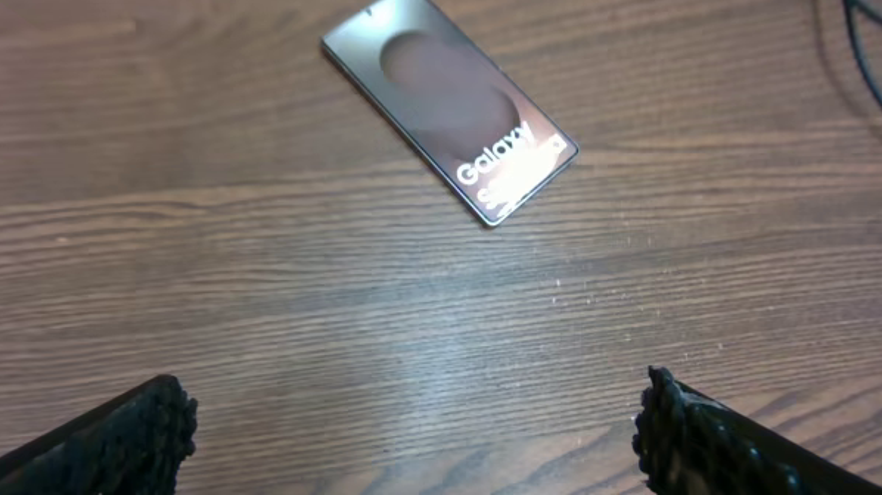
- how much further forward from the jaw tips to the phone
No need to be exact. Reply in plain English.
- Along the tool axis, the phone sits beyond the tool tip by 22 cm.
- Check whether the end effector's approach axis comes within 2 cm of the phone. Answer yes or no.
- No
